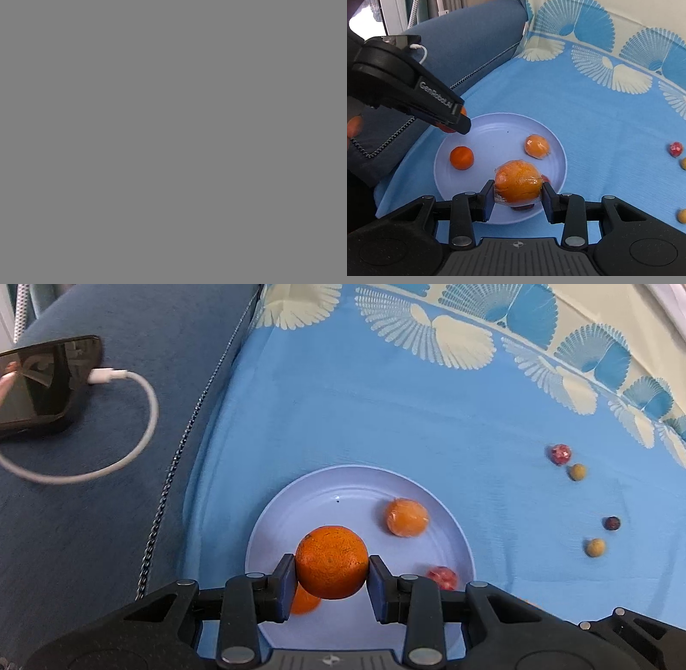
Point <384, 122> is how far from the camera? Report lengths in mm.
Answer: About 254 millimetres.
Which of the plastic-wrapped orange at <518, 182> and the pale blue plate at <499, 134> is at the front, depth-wise?
Answer: the plastic-wrapped orange
Relative to point <399, 160>, how far back does point <607, 5> sit? Report lengths in mm.
Answer: Around 146 millimetres deeper.
the depth at point <591, 46>? Report lengths in mm.
Answer: I'd estimate 524 millimetres.
What is the distance between point <375, 195> and point <607, 5>, measured point to point? Report lengths in mm.
Answer: About 726 millimetres apart.
What's the range from the camera to point <375, 195>? Report lengths in mm.
Answer: Somewhere near 244 millimetres.
what is distance of point <519, 76> to the camera
Report lengths in mm.
Answer: Estimated at 477 millimetres.
Straight-line distance, the pale blue plate at <499, 134> to the plastic-wrapped orange at <518, 182>? Report lengths in mm.
Answer: About 215 millimetres.
